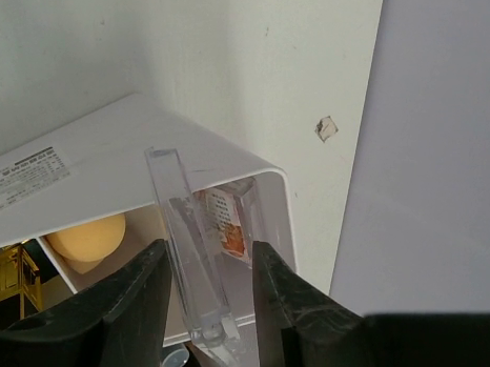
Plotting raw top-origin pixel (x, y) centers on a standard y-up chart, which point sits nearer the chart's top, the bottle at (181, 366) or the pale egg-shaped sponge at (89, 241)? the bottle
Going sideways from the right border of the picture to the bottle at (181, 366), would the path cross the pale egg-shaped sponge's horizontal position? no
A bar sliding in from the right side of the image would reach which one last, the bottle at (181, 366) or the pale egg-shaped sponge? the pale egg-shaped sponge
